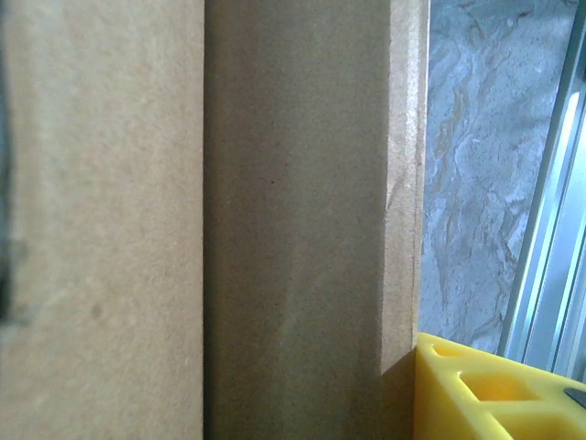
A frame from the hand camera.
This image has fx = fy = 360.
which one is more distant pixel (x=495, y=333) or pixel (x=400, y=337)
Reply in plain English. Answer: It would be pixel (x=495, y=333).
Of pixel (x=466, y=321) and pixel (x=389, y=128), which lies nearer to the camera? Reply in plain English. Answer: That would be pixel (x=389, y=128).
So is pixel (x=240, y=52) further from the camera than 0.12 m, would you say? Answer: Nope.
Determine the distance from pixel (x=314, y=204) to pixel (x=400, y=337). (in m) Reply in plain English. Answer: Close to 0.033 m.
